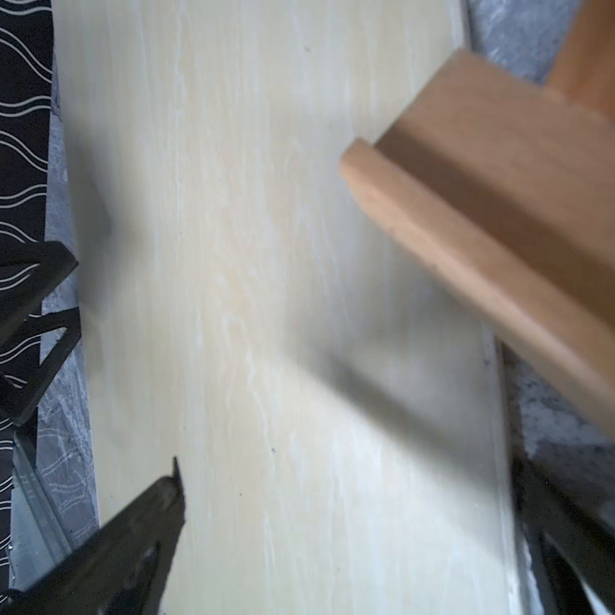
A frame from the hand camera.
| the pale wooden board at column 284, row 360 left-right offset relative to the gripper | 2.8 cm to the left |
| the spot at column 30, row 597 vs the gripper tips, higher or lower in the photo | lower |
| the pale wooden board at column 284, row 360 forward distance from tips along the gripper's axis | 5.0 cm |
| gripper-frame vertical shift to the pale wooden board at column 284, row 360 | 0.7 cm up |
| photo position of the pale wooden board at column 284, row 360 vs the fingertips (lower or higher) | higher |
